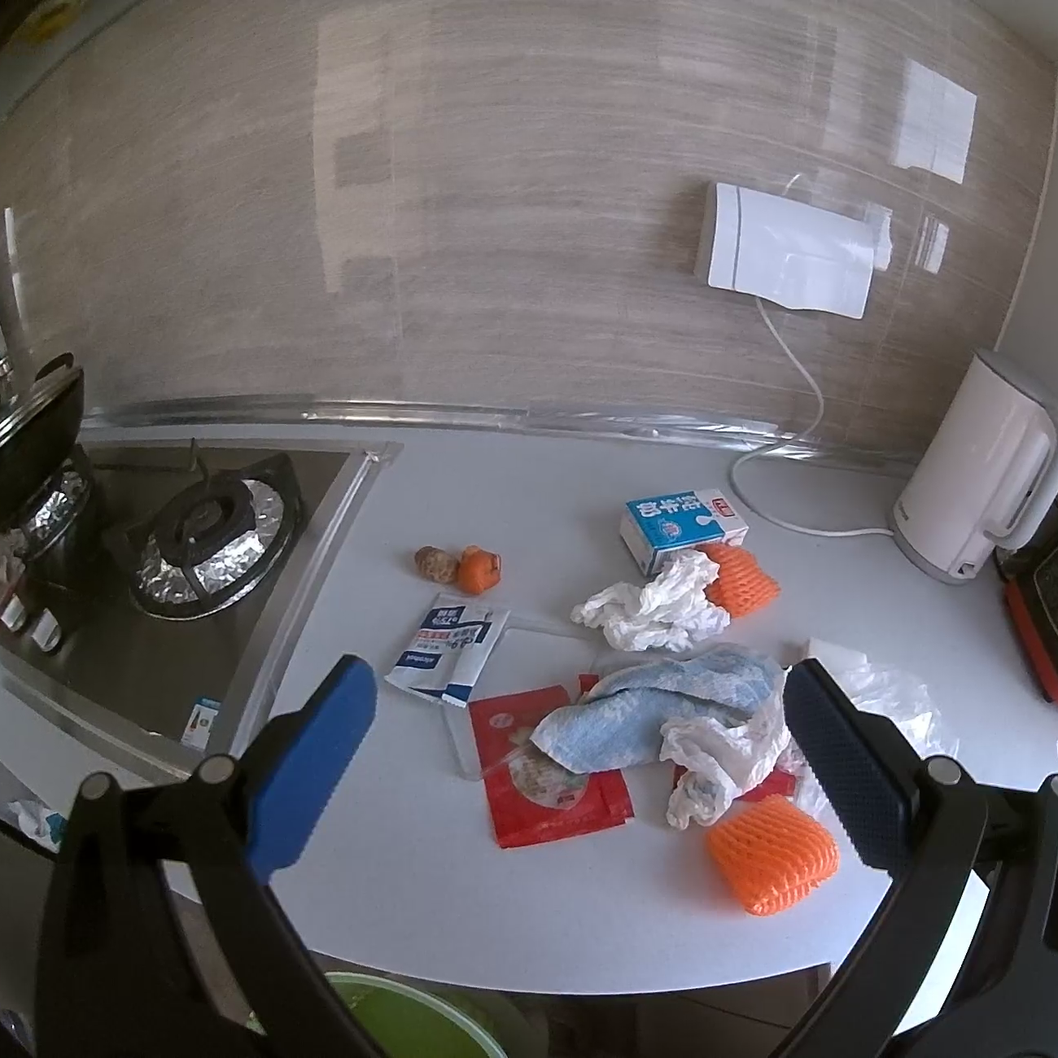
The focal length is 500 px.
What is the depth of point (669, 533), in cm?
44.5
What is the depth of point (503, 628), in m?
0.389
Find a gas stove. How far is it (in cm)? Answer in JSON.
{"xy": [205, 538], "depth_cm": 39.3}
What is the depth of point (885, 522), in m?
0.558
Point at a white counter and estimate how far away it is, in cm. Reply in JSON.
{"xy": [555, 912], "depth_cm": 24.9}
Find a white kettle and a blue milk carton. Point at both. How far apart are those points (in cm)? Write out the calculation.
White kettle: pixel (986, 473), depth ≈ 39.8 cm
Blue milk carton: pixel (681, 526), depth ≈ 45.5 cm
Offset in the image plane ≈ 34.1 cm
Depth offset = 45.5 − 39.8 = 5.7 cm
Straight-line distance = √(offset in the image plane² + depth offset²) = √(34.1² + 5.7²) = 34.6 cm
